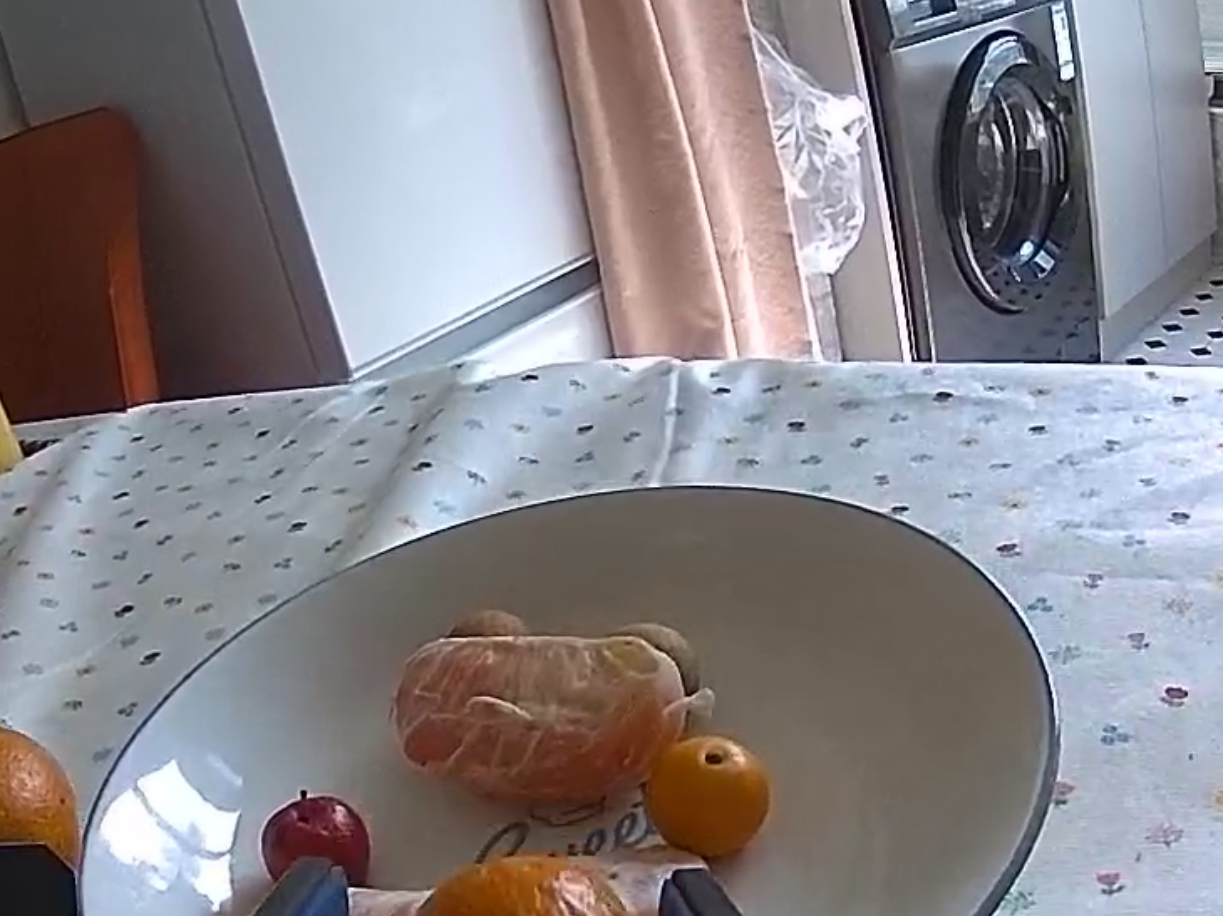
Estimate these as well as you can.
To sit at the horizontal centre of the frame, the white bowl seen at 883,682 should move left.
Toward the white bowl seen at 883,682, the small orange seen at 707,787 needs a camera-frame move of 44 mm to the right, 19 mm up and 22 mm forward.
